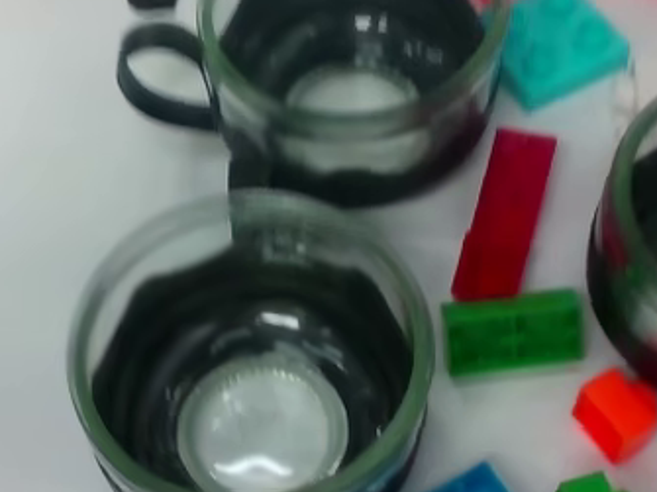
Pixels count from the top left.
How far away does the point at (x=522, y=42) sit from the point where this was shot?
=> 340 millimeters
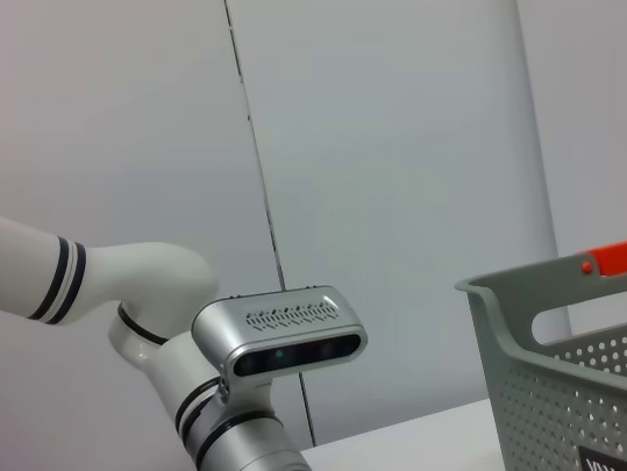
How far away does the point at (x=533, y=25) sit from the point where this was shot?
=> 853 millimeters
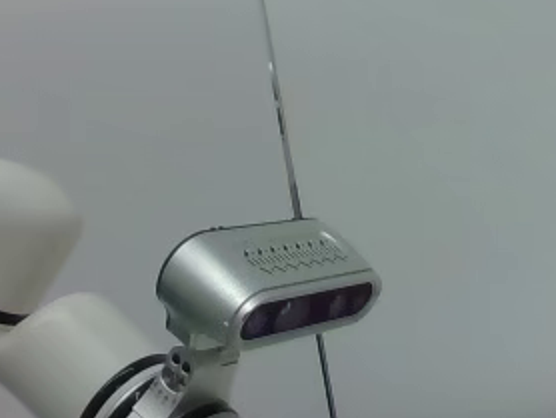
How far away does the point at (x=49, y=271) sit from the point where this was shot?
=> 570 millimeters
